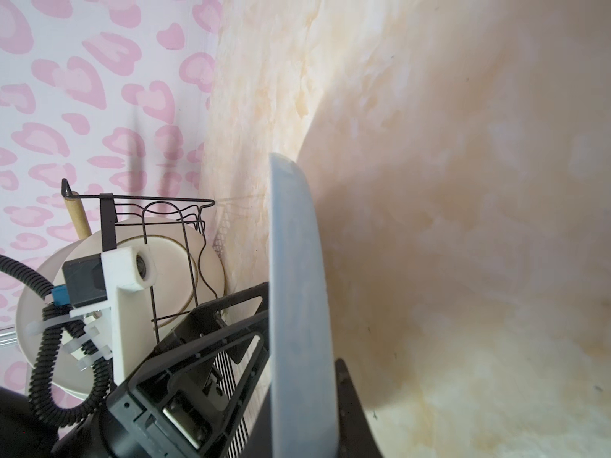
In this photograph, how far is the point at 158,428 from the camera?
14.2 centimetres

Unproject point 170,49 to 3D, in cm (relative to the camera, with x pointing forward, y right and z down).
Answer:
(38.1, -19.9, -24.8)

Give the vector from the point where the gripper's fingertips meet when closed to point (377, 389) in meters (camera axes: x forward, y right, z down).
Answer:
(0.064, 0.045, 0.042)

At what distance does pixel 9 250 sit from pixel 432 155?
812 mm

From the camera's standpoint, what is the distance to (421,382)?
13.1cm

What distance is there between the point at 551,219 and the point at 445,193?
0.04 meters

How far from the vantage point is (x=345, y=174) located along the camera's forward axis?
0.17 metres

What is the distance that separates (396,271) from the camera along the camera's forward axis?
14.0 cm

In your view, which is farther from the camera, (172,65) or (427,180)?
(172,65)

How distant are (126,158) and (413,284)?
1.811 feet

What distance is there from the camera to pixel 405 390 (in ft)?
0.46

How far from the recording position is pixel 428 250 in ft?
0.40

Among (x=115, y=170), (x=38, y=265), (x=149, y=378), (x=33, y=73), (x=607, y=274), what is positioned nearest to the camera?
(x=607, y=274)

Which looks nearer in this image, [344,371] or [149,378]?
[344,371]

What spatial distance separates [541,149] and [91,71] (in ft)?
1.68

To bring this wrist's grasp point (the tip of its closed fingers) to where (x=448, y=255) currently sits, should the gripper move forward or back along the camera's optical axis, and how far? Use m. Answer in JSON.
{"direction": "forward", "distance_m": 0.022}

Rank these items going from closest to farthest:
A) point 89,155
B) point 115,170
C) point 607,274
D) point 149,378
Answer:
1. point 607,274
2. point 149,378
3. point 89,155
4. point 115,170

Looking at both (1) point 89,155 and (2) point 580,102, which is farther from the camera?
(1) point 89,155

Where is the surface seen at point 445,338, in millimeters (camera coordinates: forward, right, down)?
(118, 65, 48)

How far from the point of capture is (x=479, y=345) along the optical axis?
0.348ft

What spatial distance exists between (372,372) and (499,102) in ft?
0.49

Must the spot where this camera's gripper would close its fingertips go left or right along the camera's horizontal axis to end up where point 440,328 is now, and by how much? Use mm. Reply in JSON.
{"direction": "right", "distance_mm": 64}

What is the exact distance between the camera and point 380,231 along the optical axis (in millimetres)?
147

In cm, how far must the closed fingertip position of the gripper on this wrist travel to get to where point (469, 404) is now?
7.7

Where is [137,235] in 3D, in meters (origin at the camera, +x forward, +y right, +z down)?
(0.371, -0.242, 0.009)

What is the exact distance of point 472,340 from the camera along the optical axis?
0.11m

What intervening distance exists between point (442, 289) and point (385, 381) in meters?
0.07
